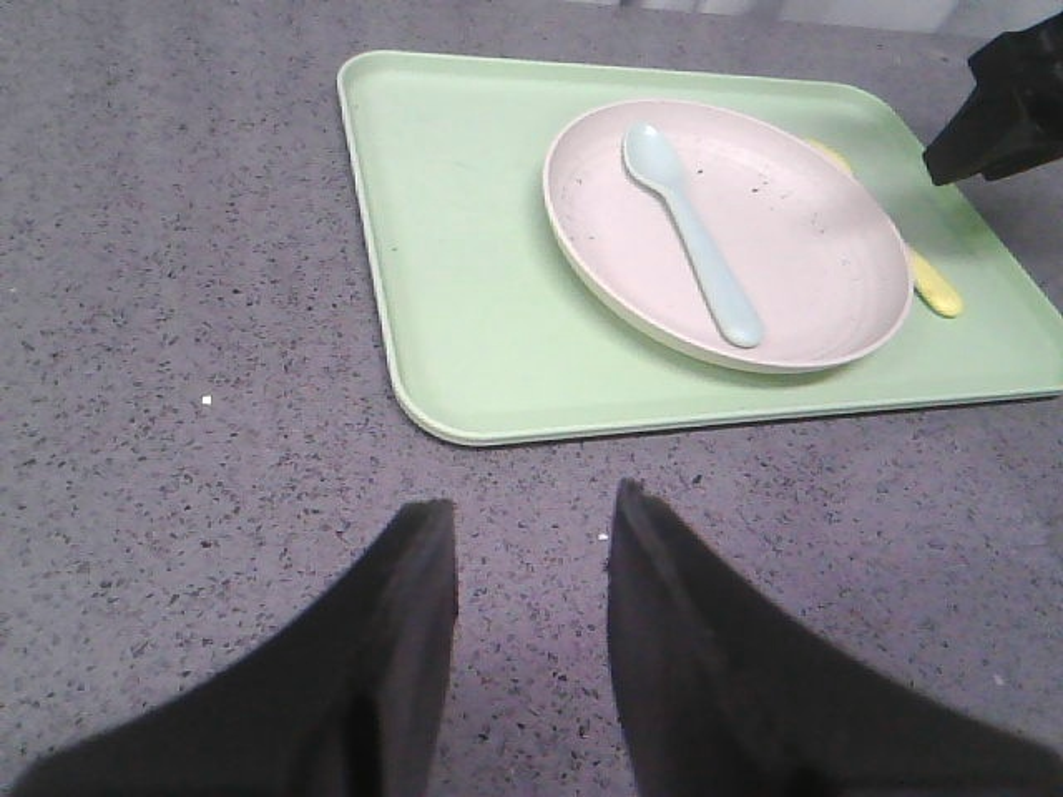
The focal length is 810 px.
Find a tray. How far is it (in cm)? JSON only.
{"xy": [467, 249], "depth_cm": 40.1}
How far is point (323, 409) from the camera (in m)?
0.326
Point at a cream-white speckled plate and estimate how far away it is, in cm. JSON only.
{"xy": [726, 233], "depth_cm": 45.0}
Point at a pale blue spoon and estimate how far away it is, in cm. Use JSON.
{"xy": [693, 233], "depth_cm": 43.0}
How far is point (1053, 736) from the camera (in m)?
0.309
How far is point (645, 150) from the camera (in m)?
0.464
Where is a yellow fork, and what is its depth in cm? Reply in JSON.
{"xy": [934, 291], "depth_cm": 45.6}
